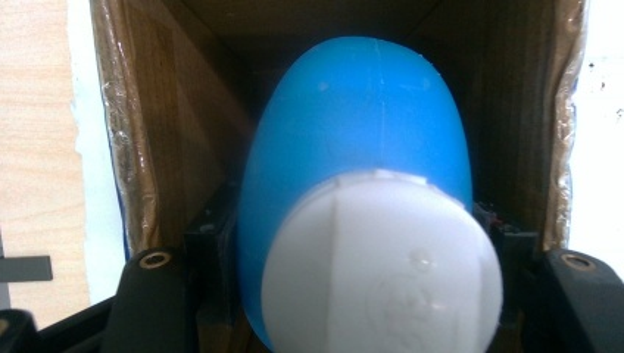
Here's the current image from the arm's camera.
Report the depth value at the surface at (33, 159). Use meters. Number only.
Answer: 0.244
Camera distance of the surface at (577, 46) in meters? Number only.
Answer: 0.070
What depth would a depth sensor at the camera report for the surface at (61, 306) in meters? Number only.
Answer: 0.259
